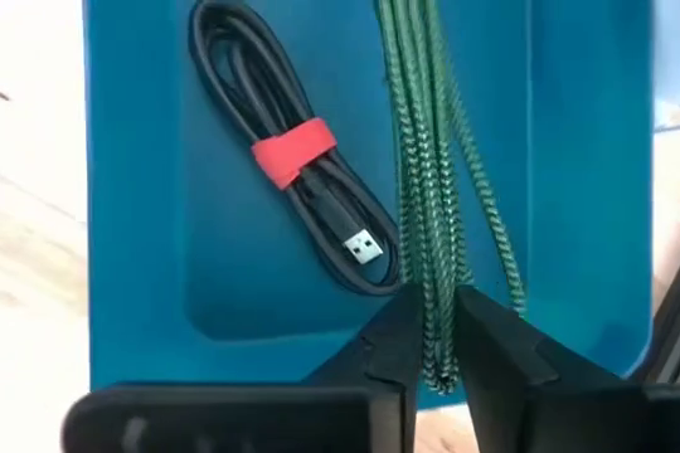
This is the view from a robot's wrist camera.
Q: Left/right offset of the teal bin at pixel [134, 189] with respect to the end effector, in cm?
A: Something like 9.2 centimetres to the left.
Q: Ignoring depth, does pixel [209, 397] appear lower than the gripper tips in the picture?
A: Yes.
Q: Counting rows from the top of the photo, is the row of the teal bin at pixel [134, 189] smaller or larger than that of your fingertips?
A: The row number is smaller for the teal bin at pixel [134, 189].
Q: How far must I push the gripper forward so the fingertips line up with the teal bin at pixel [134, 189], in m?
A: Close to 0.026 metres.
